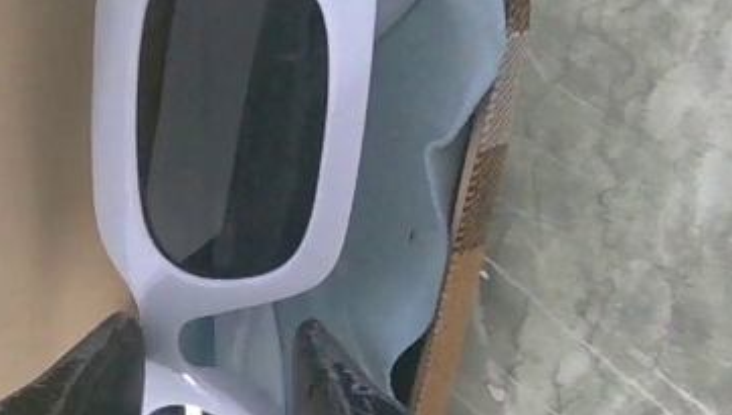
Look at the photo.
How far does the camera sit from the surface at <708, 63>? Report lengths in cm. Number only.
14.3

Report the depth value at the surface at <352, 3>. Report lengths in cm. Number only.
12.4

Judge whether the surface at <69, 130> lies more than 6 centimeters away from the camera. Write 1 for yes and 0 for no.
1

Please give distance of the surface at <69, 130> from the surface at <476, 213>. Report lengths in cm. Number only.
6.5

dist the surface at <352, 3> to the surface at <702, 229>? Report lengths in cm. Number only.
6.9

Is the surface at <702, 229> out past 8 centimeters from the camera? Write 1 for yes and 0 for no.
1

Is the surface at <108, 53> more than 7 centimeters from where the picture was taken? Write 1 for yes and 0 for no.
1

At what distance from the camera does the surface at <476, 213> appear? Report lengths in cm. Number only.
13.6

